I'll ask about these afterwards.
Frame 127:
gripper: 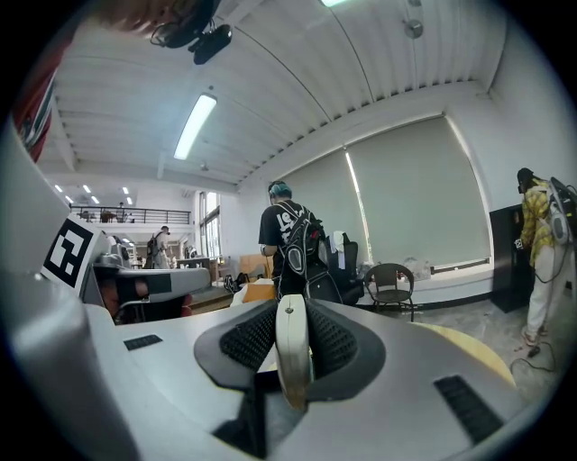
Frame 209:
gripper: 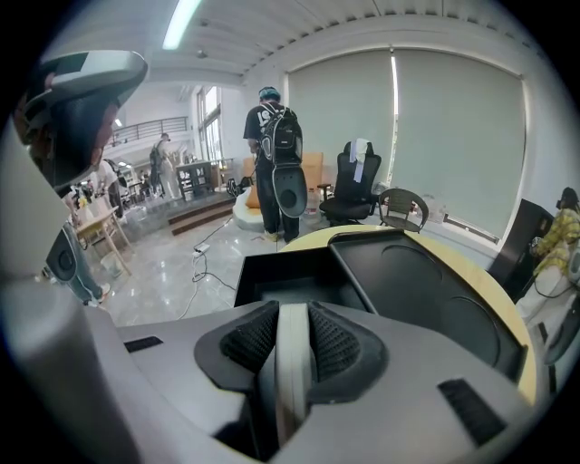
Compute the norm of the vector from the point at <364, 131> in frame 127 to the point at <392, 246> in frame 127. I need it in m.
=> 1.92
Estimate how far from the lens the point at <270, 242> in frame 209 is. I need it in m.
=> 1.85
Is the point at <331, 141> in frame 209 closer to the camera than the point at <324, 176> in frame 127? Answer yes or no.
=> yes
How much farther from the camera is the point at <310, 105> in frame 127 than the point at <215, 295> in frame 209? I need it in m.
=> 0.55
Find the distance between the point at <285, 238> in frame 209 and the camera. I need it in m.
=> 1.82
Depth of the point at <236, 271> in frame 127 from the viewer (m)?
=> 3.85
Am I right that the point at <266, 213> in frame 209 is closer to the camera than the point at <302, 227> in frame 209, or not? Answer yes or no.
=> yes
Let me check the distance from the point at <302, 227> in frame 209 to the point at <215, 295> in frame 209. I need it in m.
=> 1.52
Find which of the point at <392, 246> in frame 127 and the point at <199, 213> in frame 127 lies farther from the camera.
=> point at <199, 213> in frame 127
